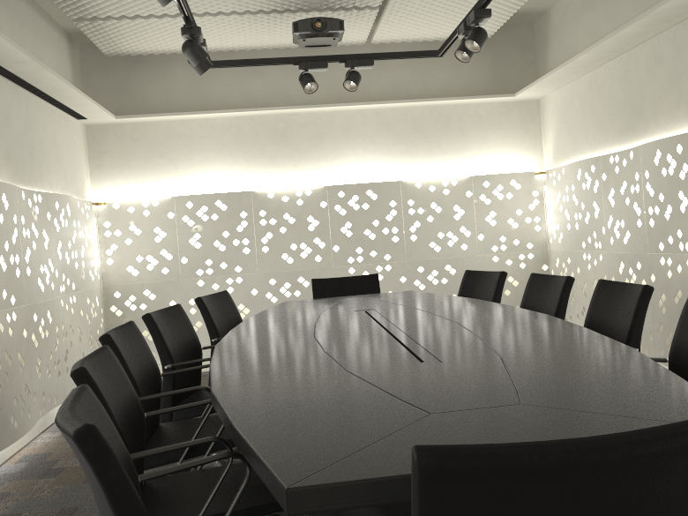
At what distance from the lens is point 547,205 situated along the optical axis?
633 cm

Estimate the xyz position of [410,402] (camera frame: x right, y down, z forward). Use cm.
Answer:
(14, 30, 161)

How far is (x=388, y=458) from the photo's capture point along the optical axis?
123cm

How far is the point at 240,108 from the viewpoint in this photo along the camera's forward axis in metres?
6.32

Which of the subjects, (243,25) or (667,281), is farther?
(243,25)

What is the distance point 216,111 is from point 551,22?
273 centimetres

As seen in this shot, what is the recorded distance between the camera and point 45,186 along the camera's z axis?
5067 mm

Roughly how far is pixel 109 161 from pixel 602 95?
3773 millimetres

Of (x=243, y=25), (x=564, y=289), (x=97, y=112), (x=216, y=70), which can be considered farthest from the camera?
(x=216, y=70)

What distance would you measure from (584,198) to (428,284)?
146 centimetres

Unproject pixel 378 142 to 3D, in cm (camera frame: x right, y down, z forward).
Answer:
(29, -95, 642)

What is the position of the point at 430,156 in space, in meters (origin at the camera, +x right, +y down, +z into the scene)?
(0.72, -0.84, 6.45)

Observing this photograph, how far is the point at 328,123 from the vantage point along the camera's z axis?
638 cm

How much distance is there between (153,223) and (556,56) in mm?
3411

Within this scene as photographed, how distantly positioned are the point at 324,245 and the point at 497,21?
7.25ft

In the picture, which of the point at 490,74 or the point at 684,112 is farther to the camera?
the point at 490,74

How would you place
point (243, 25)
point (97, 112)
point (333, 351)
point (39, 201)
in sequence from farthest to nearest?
point (97, 112) > point (243, 25) > point (39, 201) > point (333, 351)

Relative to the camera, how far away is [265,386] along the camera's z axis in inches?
75.6

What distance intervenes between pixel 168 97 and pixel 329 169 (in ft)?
4.59

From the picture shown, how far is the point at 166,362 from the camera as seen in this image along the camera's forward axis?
318 centimetres

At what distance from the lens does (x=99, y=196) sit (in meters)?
6.26

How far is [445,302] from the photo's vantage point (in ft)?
12.1

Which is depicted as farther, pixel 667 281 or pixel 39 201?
pixel 39 201
